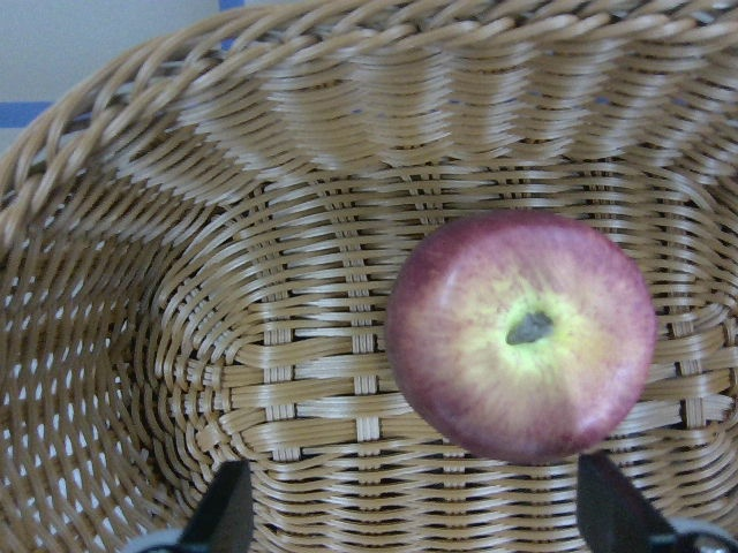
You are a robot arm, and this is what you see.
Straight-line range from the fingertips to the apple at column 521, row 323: 2.3 in.
